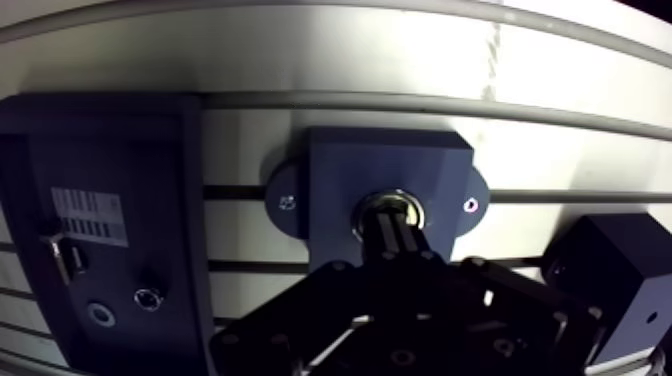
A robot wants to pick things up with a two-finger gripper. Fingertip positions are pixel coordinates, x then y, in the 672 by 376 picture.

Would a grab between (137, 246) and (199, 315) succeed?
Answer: No

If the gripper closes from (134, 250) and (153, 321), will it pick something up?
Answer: Yes

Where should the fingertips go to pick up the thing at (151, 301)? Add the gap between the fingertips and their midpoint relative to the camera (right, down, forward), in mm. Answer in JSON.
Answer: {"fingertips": [[124, 274], [179, 303]], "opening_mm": 40, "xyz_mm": [-106, 61, 219]}

